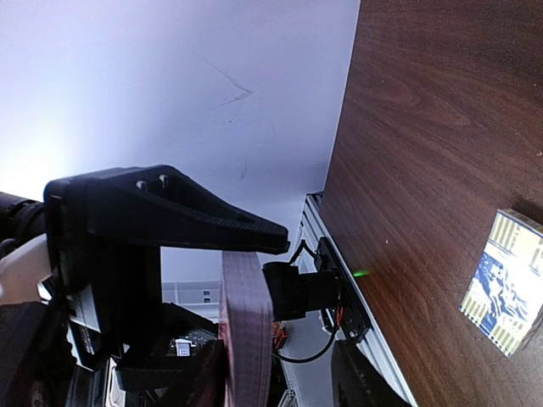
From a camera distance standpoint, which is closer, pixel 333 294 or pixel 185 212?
pixel 185 212

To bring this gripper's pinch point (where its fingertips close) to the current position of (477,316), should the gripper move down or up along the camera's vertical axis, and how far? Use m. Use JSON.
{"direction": "down", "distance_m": 0.035}

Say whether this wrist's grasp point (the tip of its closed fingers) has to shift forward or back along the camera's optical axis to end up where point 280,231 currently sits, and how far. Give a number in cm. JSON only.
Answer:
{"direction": "forward", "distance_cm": 2.5}

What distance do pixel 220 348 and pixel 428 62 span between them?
30.4cm

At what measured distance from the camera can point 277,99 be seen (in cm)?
47.7

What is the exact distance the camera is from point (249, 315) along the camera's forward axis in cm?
7.3

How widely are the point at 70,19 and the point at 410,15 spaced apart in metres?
0.497

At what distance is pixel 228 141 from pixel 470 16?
0.423m

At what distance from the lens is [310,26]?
1.332ft

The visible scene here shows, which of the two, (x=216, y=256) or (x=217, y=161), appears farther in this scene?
(x=216, y=256)

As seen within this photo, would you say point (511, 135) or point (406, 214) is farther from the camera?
point (406, 214)

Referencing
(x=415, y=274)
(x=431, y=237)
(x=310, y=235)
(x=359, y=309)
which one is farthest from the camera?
(x=310, y=235)

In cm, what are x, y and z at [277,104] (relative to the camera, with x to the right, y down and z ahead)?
(0.4, -16.8, 48.3)

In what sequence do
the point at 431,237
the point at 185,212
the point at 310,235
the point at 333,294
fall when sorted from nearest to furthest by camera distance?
the point at 185,212 → the point at 431,237 → the point at 333,294 → the point at 310,235

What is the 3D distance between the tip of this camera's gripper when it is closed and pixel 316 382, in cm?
57.4

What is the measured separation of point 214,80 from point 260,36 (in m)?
0.106

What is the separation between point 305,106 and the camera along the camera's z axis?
49.0 cm

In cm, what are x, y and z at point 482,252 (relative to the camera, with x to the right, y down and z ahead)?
(17.2, 4.2, 19.5)

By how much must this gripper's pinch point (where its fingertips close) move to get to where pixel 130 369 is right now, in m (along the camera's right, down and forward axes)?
(-0.071, 0.025, 0.017)

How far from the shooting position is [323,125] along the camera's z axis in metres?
0.517

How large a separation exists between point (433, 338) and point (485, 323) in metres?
0.092

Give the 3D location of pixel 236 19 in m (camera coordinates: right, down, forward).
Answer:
(-0.062, -0.286, 0.387)

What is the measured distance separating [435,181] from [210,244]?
237 mm

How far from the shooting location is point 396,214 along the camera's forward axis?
12.51 inches

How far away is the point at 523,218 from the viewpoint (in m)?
0.148

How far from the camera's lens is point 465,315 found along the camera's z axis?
0.186 meters

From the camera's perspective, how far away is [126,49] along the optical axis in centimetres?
37.8
